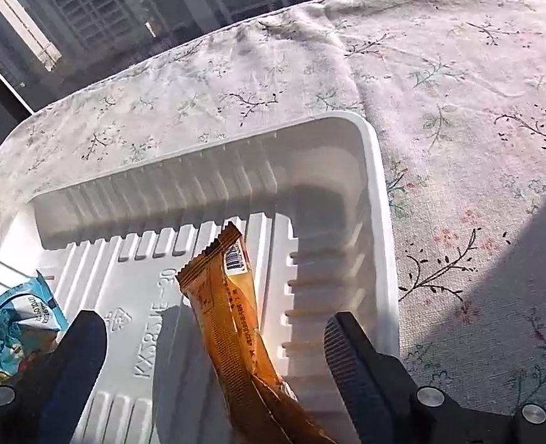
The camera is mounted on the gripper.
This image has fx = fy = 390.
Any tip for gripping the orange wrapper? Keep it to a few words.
Grip gently, avoid crushing the contents.

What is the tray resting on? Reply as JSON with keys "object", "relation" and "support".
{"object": "tray", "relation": "on", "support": "floral patterned cloth"}

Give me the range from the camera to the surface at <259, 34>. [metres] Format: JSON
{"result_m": 0.396}

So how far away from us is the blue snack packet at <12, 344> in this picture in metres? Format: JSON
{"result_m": 0.210}

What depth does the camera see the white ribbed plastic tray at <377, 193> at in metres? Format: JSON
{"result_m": 0.169}

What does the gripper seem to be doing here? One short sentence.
It seems to be picking up or placing a wrapped packet in a white tray.

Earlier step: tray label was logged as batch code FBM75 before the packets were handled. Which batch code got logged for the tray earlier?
Batch code FBM75

